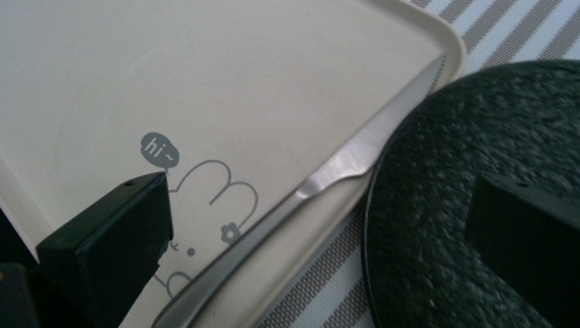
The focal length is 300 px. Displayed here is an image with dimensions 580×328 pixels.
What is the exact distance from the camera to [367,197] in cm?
14.5

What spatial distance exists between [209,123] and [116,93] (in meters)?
0.07

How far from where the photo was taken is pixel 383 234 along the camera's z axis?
0.459 feet

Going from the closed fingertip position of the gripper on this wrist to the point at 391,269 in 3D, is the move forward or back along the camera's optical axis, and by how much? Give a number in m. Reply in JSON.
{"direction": "forward", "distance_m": 0.023}

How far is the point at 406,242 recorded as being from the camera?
0.461 ft

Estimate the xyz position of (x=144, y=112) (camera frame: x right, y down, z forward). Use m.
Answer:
(-0.099, -0.035, 0.201)

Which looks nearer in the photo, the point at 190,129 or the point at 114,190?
the point at 114,190

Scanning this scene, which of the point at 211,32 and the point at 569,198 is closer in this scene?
the point at 569,198

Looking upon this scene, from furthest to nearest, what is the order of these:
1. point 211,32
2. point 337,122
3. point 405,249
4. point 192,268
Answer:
point 211,32, point 337,122, point 192,268, point 405,249

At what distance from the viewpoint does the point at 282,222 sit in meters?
0.17

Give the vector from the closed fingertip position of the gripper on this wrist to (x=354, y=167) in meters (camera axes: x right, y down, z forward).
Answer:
(0.028, -0.004, 0.057)

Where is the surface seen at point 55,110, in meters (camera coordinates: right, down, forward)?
(-0.165, -0.038, 0.207)

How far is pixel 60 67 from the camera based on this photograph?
22.1cm

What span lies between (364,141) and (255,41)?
11.0 centimetres

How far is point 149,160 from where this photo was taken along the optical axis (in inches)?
7.40

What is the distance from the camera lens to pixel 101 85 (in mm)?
212

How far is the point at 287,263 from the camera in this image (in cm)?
15.7

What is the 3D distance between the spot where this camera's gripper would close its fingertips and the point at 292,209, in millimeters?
60

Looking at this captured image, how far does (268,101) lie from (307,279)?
112 millimetres

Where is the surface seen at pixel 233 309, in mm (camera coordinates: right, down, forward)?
(-29, 76, 153)

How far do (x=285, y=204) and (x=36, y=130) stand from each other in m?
0.18

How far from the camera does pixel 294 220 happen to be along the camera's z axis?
0.17 meters

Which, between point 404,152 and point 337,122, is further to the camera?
point 337,122

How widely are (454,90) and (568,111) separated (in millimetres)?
60

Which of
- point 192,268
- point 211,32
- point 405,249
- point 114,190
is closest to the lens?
point 114,190

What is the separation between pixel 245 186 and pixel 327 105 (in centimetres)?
7.3

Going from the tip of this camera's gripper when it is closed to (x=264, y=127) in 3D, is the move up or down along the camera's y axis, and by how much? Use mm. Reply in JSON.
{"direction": "up", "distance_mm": 29}
